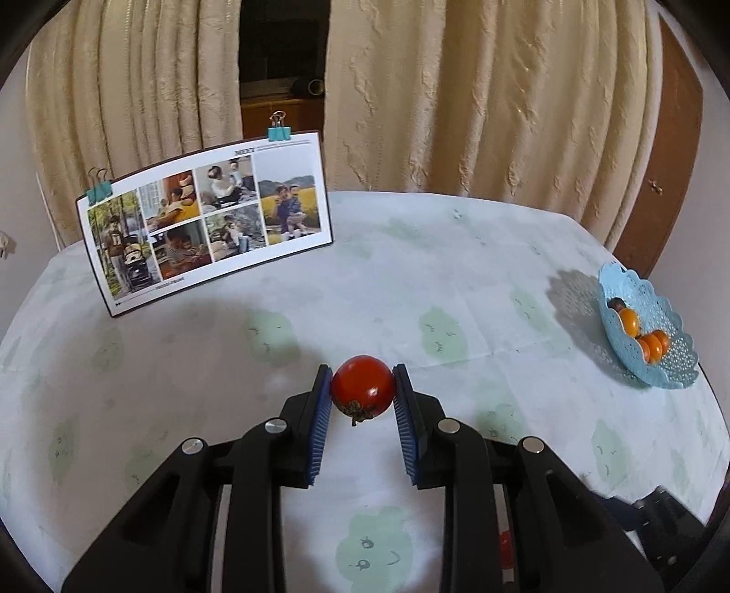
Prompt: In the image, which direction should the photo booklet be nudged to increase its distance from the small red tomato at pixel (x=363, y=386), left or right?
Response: left

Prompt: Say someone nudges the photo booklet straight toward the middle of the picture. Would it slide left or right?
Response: right

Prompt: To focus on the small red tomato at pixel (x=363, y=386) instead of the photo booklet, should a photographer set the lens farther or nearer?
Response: nearer

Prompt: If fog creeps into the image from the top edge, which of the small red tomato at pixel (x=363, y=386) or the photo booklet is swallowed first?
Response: the photo booklet

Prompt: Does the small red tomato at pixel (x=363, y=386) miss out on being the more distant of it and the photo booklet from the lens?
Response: yes

